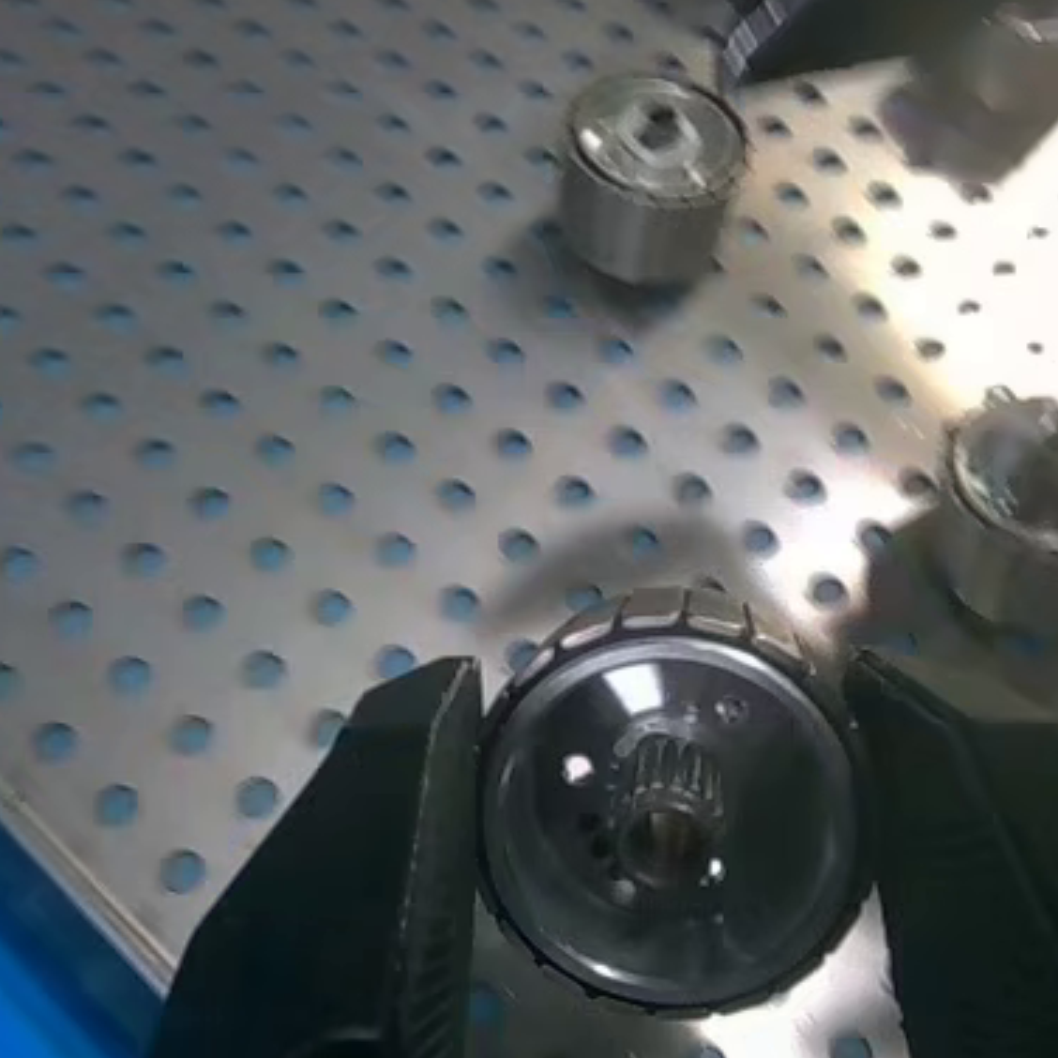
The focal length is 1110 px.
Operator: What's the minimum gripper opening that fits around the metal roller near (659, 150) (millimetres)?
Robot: 32 millimetres
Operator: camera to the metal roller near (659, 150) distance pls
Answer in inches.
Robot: 8.1 inches
